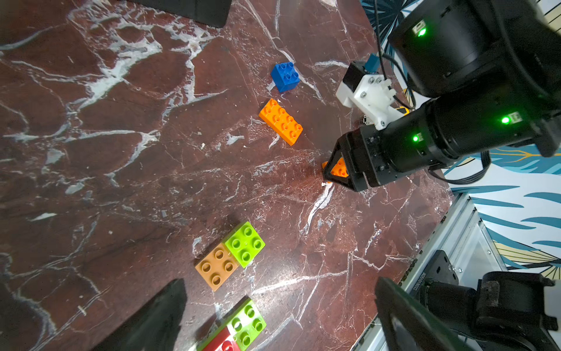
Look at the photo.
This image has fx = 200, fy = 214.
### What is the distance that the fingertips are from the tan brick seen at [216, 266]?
approximately 0.134 m

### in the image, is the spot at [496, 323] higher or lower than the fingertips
lower

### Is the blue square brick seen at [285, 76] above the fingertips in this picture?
yes

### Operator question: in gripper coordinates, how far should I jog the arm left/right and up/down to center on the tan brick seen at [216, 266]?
left by 0.065 m, then down by 0.085 m

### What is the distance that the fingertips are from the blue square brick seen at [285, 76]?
approximately 0.269 m

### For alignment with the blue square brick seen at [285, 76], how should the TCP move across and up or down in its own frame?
right by 0.009 m, then up by 0.078 m

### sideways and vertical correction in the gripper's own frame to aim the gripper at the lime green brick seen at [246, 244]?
left by 0.035 m, then down by 0.065 m

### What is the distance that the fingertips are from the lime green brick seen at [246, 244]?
approximately 0.116 m

